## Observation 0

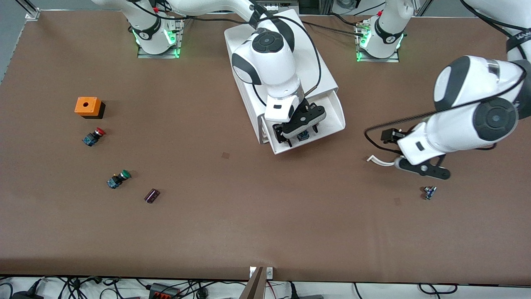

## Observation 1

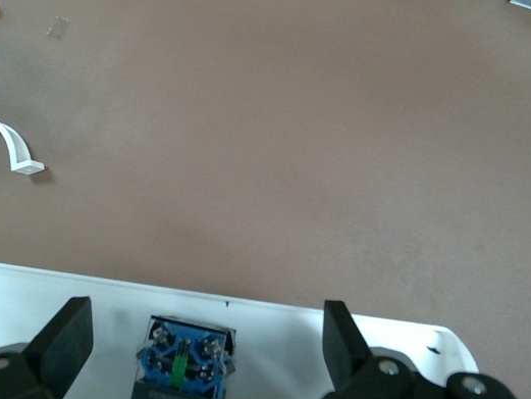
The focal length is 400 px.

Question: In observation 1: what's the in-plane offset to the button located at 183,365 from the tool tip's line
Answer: Adjust 0.011 meters left and 0.020 meters down.

